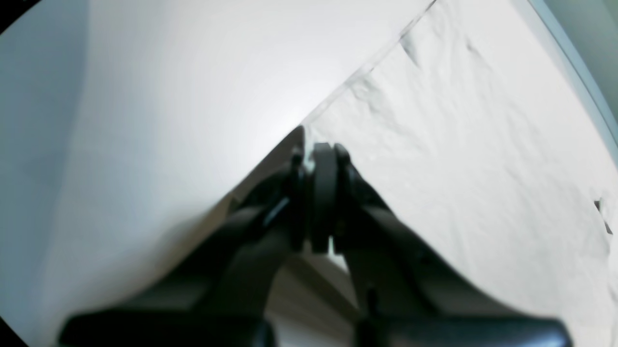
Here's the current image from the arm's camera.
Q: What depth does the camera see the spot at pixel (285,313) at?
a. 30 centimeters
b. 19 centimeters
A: b
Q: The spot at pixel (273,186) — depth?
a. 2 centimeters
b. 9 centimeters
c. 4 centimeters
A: b
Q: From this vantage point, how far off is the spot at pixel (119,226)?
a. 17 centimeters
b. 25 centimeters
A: a
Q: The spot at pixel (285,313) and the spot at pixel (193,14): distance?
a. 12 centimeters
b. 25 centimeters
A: b
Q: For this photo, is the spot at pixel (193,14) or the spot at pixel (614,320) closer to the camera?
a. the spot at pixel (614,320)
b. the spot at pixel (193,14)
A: b
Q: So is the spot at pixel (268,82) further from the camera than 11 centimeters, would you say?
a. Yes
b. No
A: a
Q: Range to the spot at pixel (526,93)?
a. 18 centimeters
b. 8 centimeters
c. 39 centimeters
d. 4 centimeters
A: c
